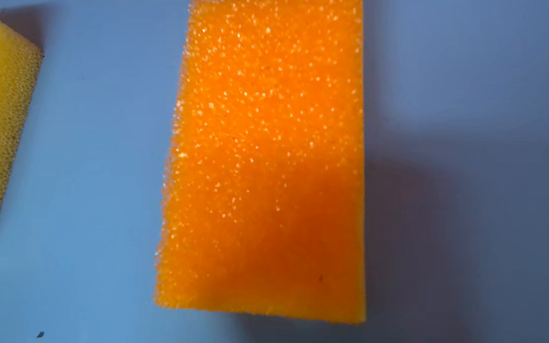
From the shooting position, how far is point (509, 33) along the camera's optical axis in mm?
122

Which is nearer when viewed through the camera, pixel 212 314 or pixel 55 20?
pixel 212 314

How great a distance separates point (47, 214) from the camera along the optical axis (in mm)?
157

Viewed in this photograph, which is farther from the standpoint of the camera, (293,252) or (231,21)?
(231,21)

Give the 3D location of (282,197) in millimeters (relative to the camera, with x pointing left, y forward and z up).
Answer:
(-3, 109, -8)

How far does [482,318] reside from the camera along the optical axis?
0.326 feet

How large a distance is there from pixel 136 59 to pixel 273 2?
0.079 metres

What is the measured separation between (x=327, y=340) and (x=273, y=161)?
0.060 meters

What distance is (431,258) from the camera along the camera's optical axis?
0.108 meters

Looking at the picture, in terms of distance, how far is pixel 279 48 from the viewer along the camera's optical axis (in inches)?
4.90

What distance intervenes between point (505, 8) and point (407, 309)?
11.0 centimetres

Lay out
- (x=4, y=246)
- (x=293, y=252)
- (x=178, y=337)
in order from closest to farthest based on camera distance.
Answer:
(x=293, y=252) < (x=178, y=337) < (x=4, y=246)

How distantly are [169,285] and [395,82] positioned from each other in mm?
109

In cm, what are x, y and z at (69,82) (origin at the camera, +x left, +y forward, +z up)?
(10.6, 17.8, 4.3)

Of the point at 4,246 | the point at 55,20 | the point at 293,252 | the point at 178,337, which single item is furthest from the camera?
the point at 55,20

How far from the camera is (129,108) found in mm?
162

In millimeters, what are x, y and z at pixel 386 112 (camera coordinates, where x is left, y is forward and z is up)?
(-43, 127, 21)

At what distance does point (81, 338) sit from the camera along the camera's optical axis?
0.134m

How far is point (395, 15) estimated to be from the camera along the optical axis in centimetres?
13.7

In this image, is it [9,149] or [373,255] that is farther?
[9,149]

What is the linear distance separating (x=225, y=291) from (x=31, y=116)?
14.6cm

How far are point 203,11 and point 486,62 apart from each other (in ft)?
0.364

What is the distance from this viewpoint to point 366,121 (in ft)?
0.420
